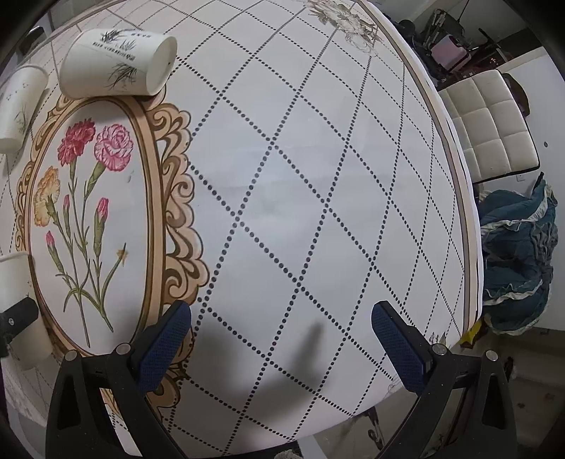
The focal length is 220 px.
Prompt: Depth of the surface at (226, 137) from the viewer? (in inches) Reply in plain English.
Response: Measured from the camera, the surface at (226, 137) is 5.8 in away.

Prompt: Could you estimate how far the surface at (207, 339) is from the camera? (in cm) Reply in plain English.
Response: The surface at (207, 339) sits 13.8 cm from the camera.

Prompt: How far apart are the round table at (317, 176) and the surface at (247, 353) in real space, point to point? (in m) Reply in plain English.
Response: The segment joining the round table at (317, 176) and the surface at (247, 353) has a length of 0.146 m.

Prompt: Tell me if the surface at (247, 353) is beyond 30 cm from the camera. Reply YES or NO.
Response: NO.

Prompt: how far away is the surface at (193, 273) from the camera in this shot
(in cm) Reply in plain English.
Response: The camera is separated from the surface at (193, 273) by 13.8 cm.

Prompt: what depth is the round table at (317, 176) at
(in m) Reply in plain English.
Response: Measured from the camera, the round table at (317, 176) is 0.164 m away.

